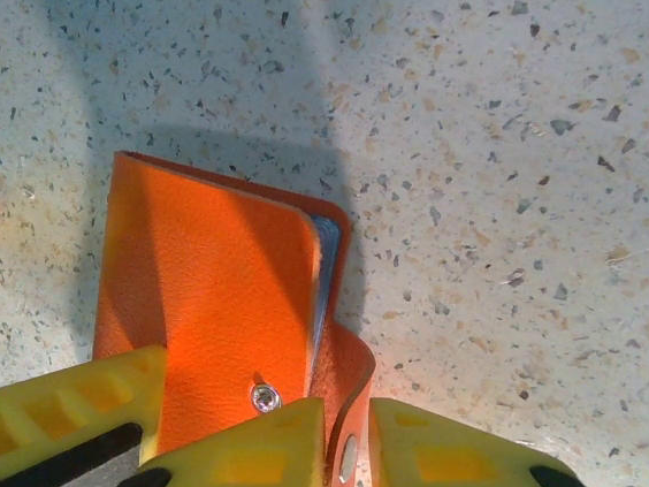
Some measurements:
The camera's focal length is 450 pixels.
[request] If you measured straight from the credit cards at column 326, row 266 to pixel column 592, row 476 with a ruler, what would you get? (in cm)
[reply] 7.8 centimeters
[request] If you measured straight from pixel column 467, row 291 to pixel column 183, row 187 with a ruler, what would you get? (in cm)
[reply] 7.3 centimeters
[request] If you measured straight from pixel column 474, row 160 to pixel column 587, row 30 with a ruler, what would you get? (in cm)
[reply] 3.4 centimeters
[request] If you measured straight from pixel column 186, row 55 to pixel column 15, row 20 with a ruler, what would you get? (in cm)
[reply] 6.9 centimeters
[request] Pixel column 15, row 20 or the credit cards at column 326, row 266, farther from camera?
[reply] Pixel column 15, row 20
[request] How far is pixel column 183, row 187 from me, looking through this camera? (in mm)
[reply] 110 millimeters
